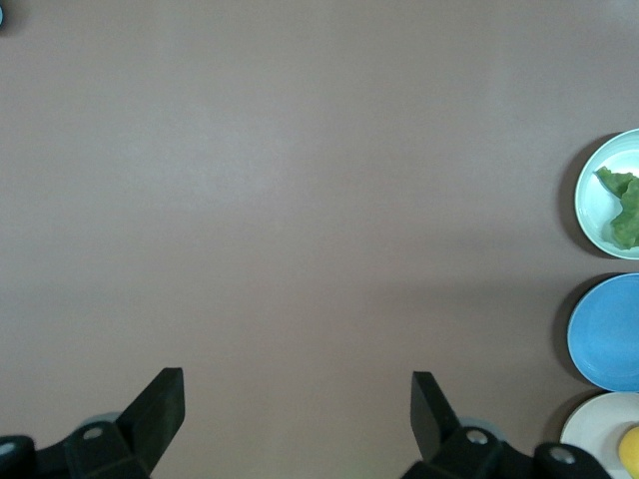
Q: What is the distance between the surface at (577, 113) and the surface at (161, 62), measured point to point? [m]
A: 0.652
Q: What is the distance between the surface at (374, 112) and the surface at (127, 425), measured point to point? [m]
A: 0.569
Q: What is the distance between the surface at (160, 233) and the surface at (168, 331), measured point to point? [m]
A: 0.170
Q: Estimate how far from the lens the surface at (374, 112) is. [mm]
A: 602
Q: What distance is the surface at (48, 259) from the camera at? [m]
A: 0.652
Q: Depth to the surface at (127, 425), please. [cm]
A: 11.5
